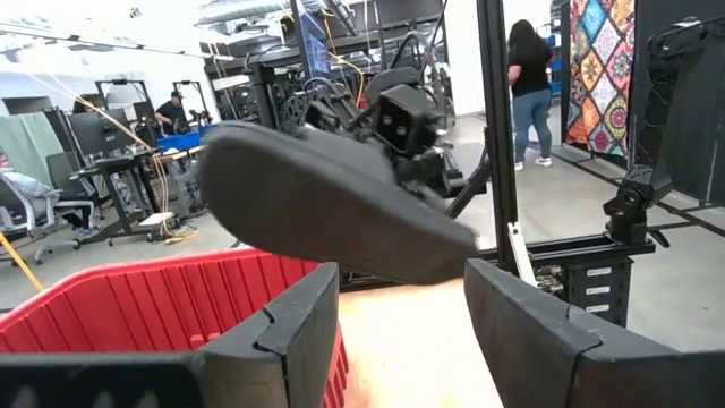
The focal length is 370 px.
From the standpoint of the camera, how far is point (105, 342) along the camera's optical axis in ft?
1.930

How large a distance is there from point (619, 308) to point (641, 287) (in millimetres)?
1551

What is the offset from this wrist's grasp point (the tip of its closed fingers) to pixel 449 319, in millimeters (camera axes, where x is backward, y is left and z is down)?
(-536, -137, 176)

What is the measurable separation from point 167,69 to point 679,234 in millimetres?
5864

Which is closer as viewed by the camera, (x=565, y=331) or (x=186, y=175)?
(x=565, y=331)

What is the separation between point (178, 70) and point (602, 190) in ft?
17.562

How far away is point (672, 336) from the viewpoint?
1600mm

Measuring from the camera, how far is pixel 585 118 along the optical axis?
3778 mm

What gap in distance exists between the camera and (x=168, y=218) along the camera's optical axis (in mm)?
3984

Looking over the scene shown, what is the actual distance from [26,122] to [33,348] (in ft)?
18.445

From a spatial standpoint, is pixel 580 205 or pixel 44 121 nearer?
pixel 580 205

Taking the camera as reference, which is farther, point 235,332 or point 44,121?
point 44,121

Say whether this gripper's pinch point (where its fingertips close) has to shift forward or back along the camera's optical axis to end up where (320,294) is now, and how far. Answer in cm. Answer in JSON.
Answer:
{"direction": "back", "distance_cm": 2.9}

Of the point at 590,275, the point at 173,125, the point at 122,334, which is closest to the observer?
the point at 122,334

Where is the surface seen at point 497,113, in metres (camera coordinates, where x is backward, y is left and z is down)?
(-0.652, -0.236, -0.168)

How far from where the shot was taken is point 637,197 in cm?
67.8

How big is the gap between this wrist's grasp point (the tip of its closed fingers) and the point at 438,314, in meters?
0.594

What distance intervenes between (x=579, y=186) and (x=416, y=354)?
331.4 cm

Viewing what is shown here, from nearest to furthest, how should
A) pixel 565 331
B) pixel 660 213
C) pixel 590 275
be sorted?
pixel 565 331
pixel 590 275
pixel 660 213

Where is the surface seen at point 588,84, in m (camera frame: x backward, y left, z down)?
(-3.633, -2.229, -1.238)

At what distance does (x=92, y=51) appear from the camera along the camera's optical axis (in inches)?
183.00

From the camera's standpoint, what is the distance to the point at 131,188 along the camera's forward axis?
4.151 m

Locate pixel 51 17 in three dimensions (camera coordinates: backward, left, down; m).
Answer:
(-4.048, 3.494, -2.122)

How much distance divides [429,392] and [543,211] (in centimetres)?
279.3

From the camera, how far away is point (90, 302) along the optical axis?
0.571 metres

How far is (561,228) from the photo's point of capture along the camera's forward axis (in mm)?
2626

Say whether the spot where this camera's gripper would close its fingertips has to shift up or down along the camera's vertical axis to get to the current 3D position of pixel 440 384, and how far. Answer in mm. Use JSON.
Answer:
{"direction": "down", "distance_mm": 230}
